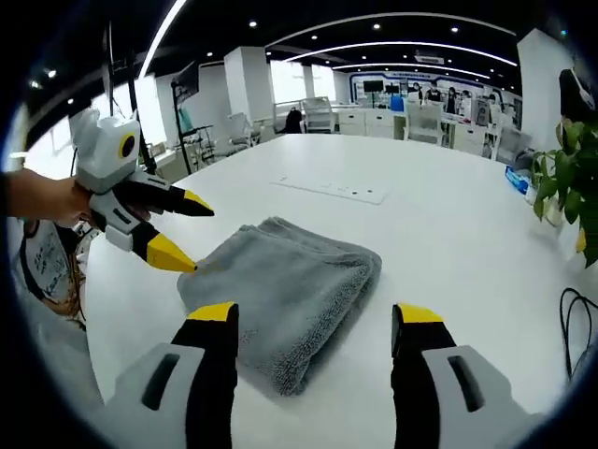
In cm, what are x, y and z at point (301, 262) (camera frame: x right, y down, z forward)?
(-0.9, 4.7, 21.1)

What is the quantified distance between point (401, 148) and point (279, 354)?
770mm

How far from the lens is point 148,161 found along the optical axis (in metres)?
0.677

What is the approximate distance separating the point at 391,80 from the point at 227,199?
7321 millimetres

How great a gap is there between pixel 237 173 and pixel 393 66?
732.3 centimetres

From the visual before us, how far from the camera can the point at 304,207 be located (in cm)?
38.0

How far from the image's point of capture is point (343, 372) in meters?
0.135

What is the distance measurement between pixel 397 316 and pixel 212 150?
11.524 ft

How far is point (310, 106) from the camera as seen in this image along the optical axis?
258.2cm

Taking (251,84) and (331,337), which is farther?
(251,84)

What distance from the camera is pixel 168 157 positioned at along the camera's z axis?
1696mm

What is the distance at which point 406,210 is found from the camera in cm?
32.9

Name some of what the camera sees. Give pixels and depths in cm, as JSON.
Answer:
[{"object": "towel", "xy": [285, 286], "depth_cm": 18.9}]

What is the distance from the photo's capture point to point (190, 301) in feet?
0.589

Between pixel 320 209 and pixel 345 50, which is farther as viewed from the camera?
pixel 345 50

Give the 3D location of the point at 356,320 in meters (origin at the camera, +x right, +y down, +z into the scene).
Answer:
(0.048, 0.103, 0.179)

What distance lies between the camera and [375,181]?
17.54 inches

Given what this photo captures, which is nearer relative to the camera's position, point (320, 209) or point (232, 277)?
point (232, 277)
